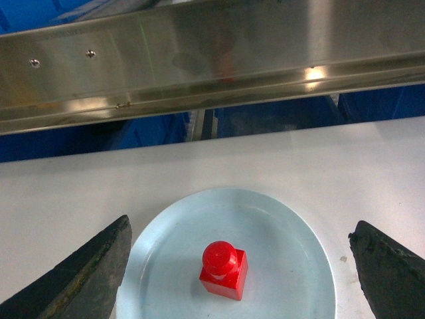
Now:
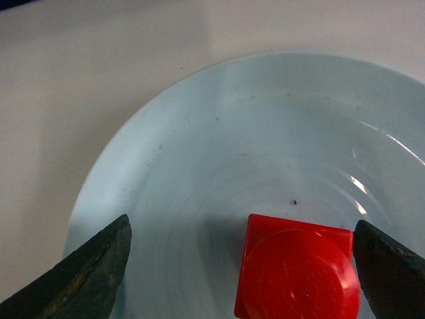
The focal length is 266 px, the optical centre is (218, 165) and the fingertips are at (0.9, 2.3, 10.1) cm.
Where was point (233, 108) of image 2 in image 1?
[213, 209]
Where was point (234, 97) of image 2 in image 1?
[215, 204]
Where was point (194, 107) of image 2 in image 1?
[196, 206]
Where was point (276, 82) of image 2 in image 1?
[234, 199]
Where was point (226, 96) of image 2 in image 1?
[211, 204]
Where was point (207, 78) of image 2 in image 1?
[203, 194]
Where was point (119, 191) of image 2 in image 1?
[154, 241]
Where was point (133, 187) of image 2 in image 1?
[160, 240]
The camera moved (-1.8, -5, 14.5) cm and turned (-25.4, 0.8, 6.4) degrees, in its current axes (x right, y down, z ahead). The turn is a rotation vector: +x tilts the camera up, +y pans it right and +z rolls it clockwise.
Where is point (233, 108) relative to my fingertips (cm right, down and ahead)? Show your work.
In image 1: (213, 209)
Lens distortion: small
Without the rotation = (213, 209) rotated by (25.4, -0.8, -6.4) degrees = (207, 89)
Shift in x = 207 - 233 = -26 px
Pixels from centre = 207 - 218 = -11 px
Depth = (focal length × move right - pixels from centre × move ahead) / shift = (266 × (-1.8) - (-11) × 14.5) / (-26) = (-478.8 - (-159.5)) / (-26) = -319.3 / (-26) = 12.3 cm
Right of the camera = (x - centre x) × depth / focal length = (233 - 218) × 12.3 / 266 = 0.7 cm
Down from the camera = (y - centre y) × depth / focal length = (108 - 165) × 12.3 / 266 = -2.6 cm
From the fingertips = (right, down, depth) - fingertips = (0.7, -2.6, 12.3) - (0.9, 2.3, 10.1) = (-0.2, -4.9, 2.2) cm
Between the fingers? no
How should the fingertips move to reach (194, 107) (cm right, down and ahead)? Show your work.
In image 1: (196, 206)
Lens distortion: small, but the shift is too small to rely on once the turn is undone
Depth ≈ 12.8 cm
Right of the camera = (x - centre x) × depth / focal length = (194 - 218) × 12.8 / 266 = -1.2 cm
Down from the camera = (y - centre y) × depth / focal length = (107 - 165) × 12.8 / 266 = -2.8 cm
From the fingertips = (right, down, depth) - fingertips = (-1.2, -2.8, 12.8) - (0.9, 2.3, 10.1) = (-2.1, -5.1, 2.7) cm
Between the fingers? no
